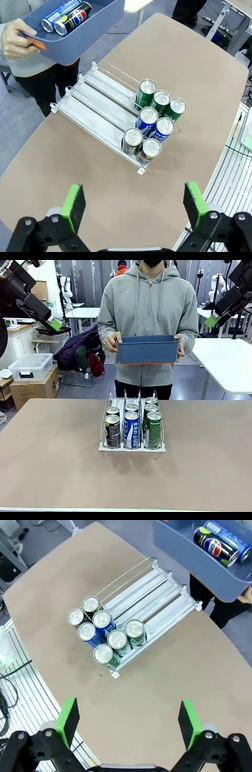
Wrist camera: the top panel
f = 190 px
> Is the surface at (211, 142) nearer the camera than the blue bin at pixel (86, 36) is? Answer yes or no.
no
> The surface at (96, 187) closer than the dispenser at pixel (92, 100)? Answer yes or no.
yes
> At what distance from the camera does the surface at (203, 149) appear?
Its depth is about 0.644 meters.
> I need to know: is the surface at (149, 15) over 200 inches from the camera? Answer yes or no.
no
